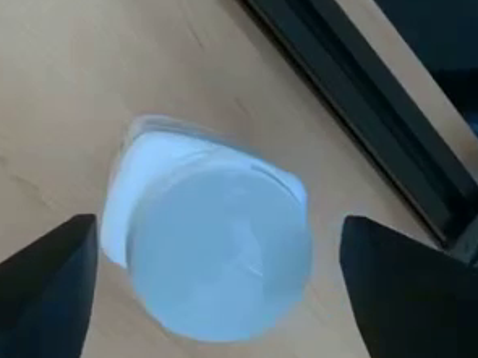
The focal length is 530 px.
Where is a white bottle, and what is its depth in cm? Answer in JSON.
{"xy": [206, 232], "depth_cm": 10.7}
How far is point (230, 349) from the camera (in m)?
0.202
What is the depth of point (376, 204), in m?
0.197
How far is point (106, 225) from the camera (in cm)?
12.7
